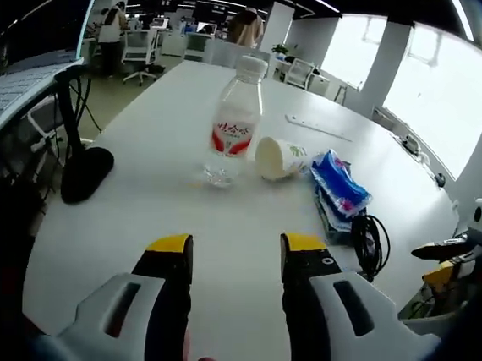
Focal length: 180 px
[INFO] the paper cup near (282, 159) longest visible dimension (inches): 3.7
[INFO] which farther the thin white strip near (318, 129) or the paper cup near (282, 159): thin white strip
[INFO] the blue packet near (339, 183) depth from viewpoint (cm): 28.5
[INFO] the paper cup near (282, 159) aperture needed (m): 0.061
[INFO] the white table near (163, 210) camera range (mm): 199
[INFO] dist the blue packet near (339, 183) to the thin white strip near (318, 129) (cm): 30.9
